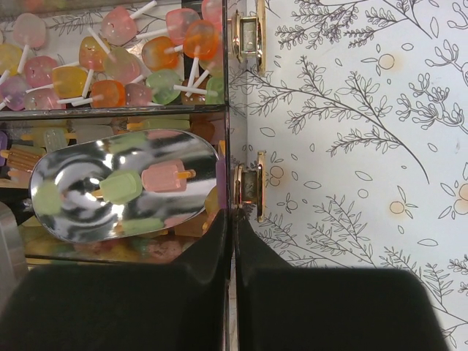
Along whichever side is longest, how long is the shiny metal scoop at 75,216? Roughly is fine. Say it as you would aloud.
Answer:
Four inches.
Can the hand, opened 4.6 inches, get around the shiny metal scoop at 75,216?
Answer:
Yes.
